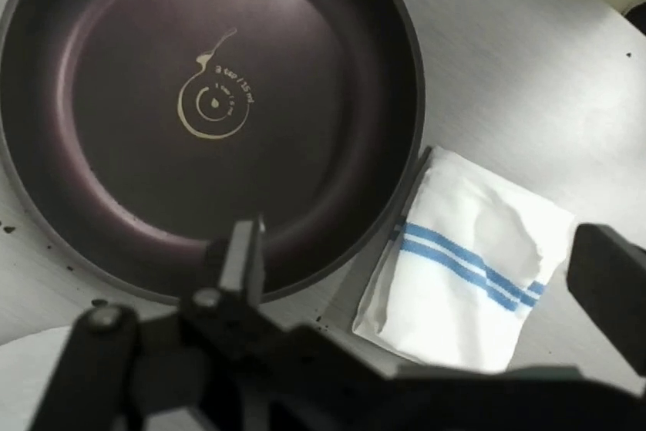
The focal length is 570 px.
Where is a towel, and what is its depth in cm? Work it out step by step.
Location: (476, 252)
Edge pixels: (392, 237), (534, 306)
Size in the image = √((534 − 392)² + (306 − 237)²) = 158 px
Actual size ≈ 14.7 cm
Depth = focal length × actual size ÷ size in the image = 570 × 14.7 ÷ 158 = 53.0 cm
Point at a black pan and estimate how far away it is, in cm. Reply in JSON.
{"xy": [209, 67], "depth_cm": 46.6}
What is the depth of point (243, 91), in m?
0.473
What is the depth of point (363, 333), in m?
0.498
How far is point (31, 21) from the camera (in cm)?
39.6
